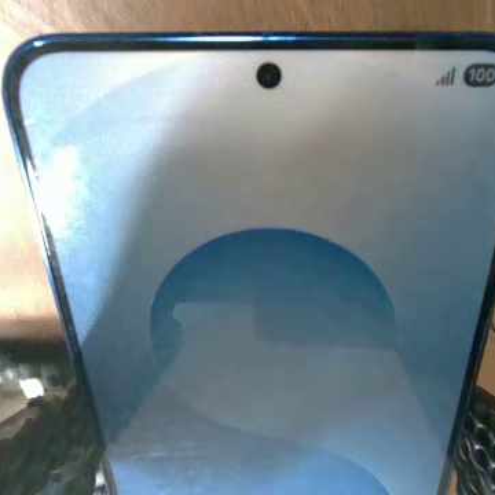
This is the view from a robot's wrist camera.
How far away from the fingertips is the phone at (274, 173)? Give it in inches.
2.1 in

